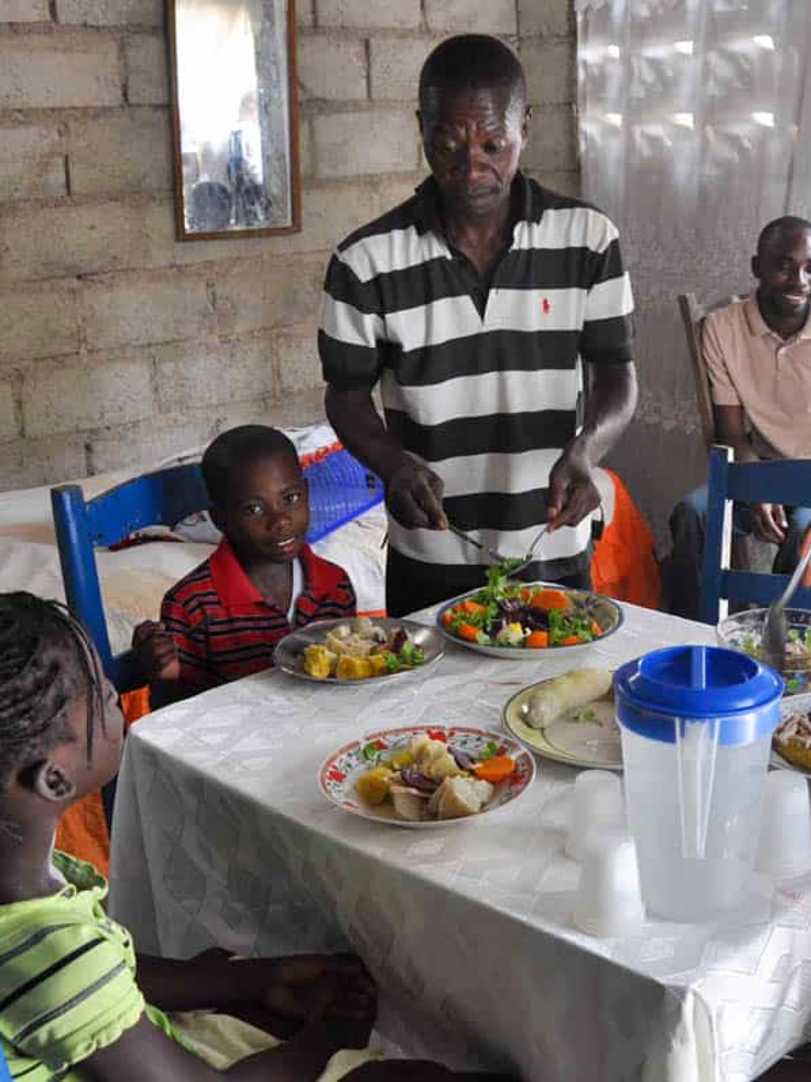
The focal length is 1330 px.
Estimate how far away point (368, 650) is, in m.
1.89
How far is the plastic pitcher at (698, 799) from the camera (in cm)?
121.2
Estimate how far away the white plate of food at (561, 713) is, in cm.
163.2
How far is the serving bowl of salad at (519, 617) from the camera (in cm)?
195.7
